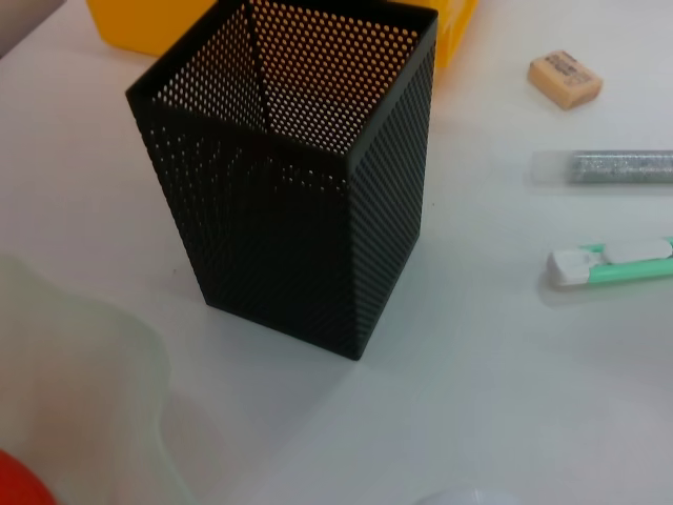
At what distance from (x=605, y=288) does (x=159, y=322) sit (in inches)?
7.32

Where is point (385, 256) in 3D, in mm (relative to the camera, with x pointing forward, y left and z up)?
(239, -21, 0)

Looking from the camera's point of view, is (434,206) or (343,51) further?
(434,206)

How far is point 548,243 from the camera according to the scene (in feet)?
0.929

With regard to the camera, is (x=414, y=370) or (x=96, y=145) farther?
(x=96, y=145)

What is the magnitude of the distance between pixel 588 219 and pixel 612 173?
25mm

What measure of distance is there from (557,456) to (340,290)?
0.096 meters

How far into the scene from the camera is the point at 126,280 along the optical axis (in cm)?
28.5

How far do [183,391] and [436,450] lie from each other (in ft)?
0.323

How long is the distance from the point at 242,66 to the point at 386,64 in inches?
2.13

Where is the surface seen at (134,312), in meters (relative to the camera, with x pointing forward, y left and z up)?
(0.274, 0.083, -0.025)

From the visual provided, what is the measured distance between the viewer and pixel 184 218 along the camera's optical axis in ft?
0.740

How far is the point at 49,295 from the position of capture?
216mm

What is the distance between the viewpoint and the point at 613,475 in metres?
0.221

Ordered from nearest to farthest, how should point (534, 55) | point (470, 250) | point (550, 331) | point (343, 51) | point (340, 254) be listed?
point (340, 254), point (343, 51), point (550, 331), point (470, 250), point (534, 55)

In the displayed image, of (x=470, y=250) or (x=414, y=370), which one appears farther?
(x=470, y=250)

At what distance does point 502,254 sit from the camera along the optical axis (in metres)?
0.281

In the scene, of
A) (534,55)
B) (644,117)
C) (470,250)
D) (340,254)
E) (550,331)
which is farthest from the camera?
(534,55)

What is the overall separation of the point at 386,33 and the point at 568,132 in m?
0.150

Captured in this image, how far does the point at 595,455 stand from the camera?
225 mm

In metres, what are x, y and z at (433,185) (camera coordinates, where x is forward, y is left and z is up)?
(0.309, -0.050, 0.034)

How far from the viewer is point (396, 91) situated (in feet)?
0.610

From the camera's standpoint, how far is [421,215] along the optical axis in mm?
276
